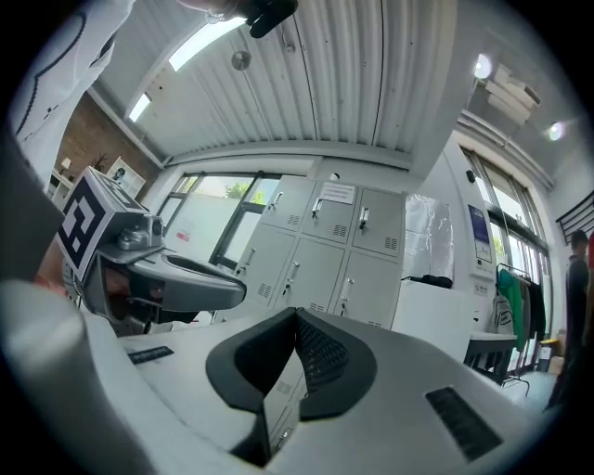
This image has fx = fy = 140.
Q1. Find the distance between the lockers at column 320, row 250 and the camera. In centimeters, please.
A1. about 74.6 centimetres

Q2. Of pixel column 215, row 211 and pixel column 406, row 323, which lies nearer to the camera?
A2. pixel column 406, row 323

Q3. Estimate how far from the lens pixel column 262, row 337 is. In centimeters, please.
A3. about 6.8 centimetres

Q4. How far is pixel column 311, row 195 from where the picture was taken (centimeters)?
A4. about 90.6 centimetres

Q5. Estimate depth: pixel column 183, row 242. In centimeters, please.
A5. about 141.3 centimetres

